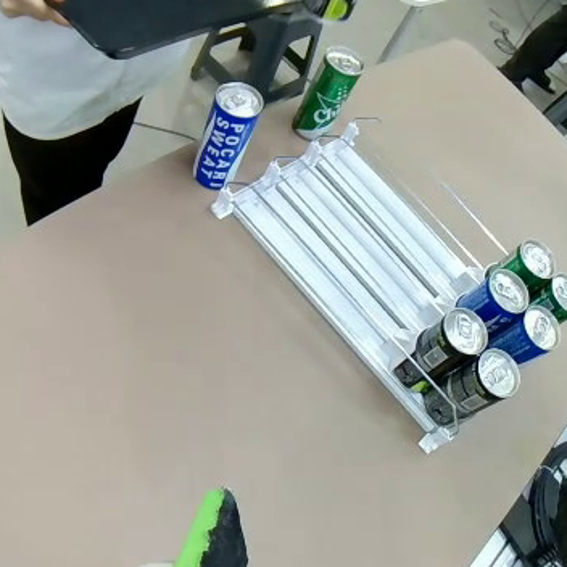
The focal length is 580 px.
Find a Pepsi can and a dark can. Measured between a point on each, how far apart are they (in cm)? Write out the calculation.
Pepsi can: pixel (496, 300), depth ≈ 59.4 cm
Dark can: pixel (458, 339), depth ≈ 57.2 cm
Difference in the image plane ≈ 6.0 cm
Depth difference = 59.4 − 57.2 = 2.2 cm
Distance = √(difference in the image plane² + depth difference²) = √(6.0² + 2.2²) = 6.4 cm
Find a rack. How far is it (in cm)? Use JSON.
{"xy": [350, 234], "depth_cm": 71.9}
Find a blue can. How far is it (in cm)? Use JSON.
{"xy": [235, 107], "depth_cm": 57.1}
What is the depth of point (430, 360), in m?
0.60
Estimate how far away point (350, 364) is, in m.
0.65
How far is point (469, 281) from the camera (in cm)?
76.7
